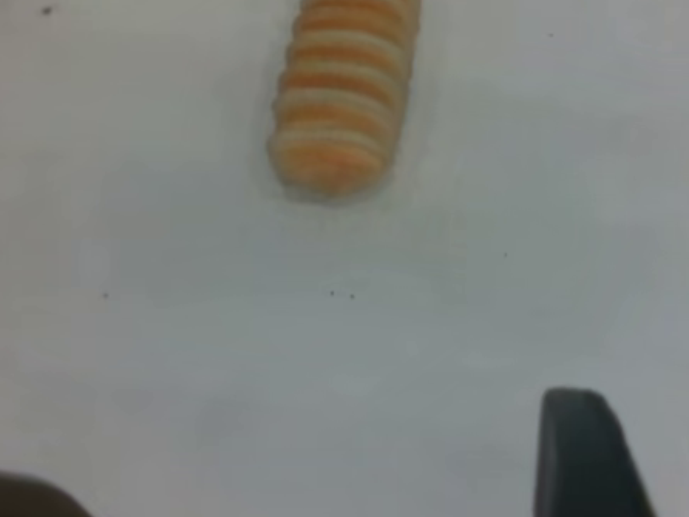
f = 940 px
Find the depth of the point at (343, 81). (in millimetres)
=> 451 mm.
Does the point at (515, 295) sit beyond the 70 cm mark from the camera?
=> No.
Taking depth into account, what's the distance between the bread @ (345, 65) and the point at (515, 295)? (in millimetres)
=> 139 mm.
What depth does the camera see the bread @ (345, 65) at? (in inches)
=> 17.9 in.
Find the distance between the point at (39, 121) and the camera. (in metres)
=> 0.489 m.
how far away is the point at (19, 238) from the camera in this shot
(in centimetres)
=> 46.2 cm.
